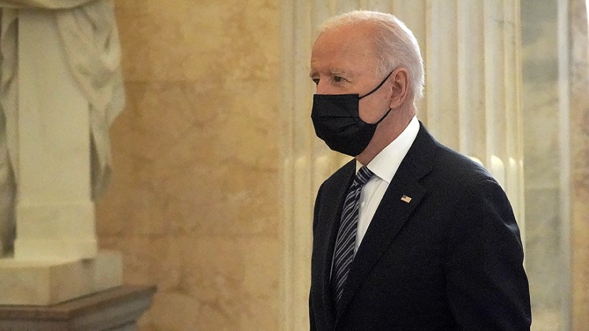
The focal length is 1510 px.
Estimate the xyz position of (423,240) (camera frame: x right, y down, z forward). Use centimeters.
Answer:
(35, 21, 414)

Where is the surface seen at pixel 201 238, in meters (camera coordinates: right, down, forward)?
(-0.59, 0.46, 9.52)

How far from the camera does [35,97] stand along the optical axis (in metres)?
6.79

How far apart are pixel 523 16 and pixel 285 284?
2101mm

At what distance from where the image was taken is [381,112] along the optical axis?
4.62 meters

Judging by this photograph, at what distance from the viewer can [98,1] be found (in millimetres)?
7215

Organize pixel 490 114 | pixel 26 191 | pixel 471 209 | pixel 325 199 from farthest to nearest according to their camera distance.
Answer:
pixel 490 114, pixel 26 191, pixel 325 199, pixel 471 209

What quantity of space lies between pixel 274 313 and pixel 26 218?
114 inches

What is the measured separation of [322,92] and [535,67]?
427 cm

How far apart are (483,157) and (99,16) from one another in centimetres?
242

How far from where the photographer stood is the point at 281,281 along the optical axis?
9.06 m

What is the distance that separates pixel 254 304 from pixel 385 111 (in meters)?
4.87

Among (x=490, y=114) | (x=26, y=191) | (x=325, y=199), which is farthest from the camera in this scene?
(x=490, y=114)

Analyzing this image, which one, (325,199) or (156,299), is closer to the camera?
(325,199)

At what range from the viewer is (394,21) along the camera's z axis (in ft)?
15.2

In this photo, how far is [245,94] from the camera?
9.48 metres

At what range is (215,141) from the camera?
9547 mm

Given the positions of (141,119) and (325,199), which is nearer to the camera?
(325,199)

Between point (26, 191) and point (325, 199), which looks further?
point (26, 191)

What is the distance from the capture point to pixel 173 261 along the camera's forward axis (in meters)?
9.58

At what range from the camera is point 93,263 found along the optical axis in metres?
6.81

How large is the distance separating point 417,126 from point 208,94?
4952 mm

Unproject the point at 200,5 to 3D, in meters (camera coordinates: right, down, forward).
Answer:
(-0.60, -1.02, 9.62)
